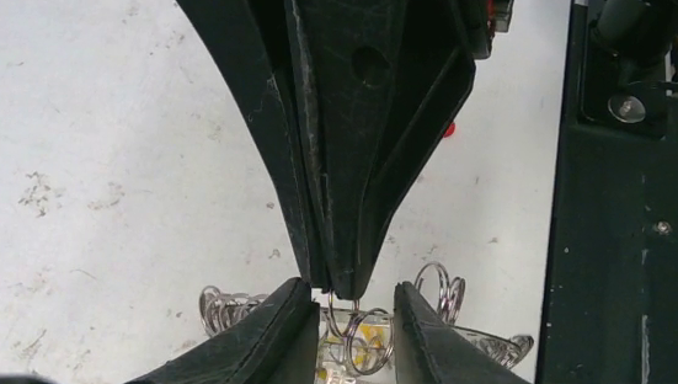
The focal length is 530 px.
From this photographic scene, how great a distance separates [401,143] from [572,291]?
25.6cm

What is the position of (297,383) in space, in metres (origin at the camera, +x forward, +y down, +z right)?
(0.110, 0.040, -0.009)

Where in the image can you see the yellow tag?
(378,335)

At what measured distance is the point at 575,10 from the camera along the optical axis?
1.601 ft

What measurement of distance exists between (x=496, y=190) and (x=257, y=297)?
18.6 cm

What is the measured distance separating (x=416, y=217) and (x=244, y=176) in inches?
4.96

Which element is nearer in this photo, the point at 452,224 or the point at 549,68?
the point at 452,224

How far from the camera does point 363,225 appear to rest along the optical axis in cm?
14.2

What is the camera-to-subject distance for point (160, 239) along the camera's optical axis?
0.360 m

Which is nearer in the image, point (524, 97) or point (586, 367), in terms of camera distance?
point (586, 367)

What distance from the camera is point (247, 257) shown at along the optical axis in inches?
13.91

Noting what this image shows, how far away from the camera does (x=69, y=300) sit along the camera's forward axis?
336 millimetres

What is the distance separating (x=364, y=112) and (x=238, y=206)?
0.882 feet

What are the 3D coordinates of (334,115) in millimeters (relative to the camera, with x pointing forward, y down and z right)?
(121, -17, -1)

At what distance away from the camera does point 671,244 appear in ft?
1.183

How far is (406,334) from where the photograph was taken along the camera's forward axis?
10.2 centimetres

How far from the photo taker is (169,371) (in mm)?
82

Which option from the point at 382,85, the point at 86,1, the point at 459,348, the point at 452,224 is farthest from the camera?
the point at 86,1
